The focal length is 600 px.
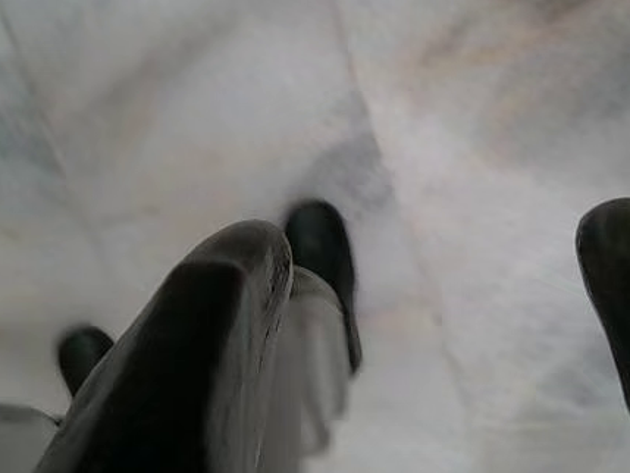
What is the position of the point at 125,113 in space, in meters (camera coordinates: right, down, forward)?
(-0.192, -0.124, 0.618)

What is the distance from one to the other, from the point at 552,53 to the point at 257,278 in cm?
58.8

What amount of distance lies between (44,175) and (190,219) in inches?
6.25

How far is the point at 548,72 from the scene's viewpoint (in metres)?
0.58

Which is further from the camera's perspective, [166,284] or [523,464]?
[523,464]

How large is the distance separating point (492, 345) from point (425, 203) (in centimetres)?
16.9

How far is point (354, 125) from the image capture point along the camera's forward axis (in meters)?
0.60

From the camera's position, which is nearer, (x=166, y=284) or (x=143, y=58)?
(x=166, y=284)

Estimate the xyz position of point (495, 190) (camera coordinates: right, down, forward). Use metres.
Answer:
(0.186, -0.047, 0.598)

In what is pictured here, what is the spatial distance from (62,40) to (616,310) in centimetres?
64.5

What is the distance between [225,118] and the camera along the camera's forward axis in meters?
0.61

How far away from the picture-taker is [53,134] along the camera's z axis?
62.7cm

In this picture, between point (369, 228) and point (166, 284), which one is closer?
point (166, 284)

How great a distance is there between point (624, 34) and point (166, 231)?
1.656 ft

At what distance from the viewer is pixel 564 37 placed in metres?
0.58

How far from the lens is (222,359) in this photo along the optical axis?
0.216 feet

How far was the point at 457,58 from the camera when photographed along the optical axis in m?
0.59

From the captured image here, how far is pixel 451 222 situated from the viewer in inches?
23.79

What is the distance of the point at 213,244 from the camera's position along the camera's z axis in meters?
0.09

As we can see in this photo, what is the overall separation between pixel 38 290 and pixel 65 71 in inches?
9.09

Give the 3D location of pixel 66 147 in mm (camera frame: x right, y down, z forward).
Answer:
(-255, -91, 627)
